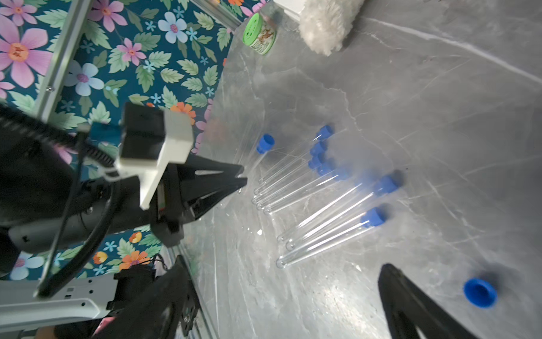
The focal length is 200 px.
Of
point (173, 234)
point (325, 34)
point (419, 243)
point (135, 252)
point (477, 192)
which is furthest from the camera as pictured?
point (135, 252)

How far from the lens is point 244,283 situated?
341 millimetres

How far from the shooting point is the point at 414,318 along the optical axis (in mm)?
71

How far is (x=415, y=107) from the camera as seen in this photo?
0.630 feet

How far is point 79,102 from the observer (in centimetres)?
59.4

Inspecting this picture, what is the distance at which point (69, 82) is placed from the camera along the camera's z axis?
57.4 cm

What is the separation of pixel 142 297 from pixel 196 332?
457mm

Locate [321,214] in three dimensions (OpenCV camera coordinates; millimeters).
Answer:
(64, 52, 250)

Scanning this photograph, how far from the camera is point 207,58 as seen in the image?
0.732 meters

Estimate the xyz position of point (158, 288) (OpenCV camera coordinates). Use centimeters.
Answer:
(-4.3, 4.2, 7.9)

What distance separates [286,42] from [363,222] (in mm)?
375

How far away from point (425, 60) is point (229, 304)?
0.428 metres

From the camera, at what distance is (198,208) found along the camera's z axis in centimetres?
22.8

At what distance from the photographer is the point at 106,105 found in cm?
62.2

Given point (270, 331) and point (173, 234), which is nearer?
point (173, 234)

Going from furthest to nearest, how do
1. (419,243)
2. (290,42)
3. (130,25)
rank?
(130,25)
(290,42)
(419,243)

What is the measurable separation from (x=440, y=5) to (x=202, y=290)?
22.69 inches

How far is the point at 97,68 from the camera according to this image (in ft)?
1.954

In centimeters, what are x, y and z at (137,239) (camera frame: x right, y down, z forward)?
(-47.6, 23.3, 73.7)

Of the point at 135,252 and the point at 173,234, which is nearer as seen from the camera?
the point at 173,234

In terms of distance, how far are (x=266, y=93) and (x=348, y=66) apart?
198 millimetres

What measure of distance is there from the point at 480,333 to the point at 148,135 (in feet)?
0.842

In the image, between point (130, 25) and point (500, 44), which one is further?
point (130, 25)
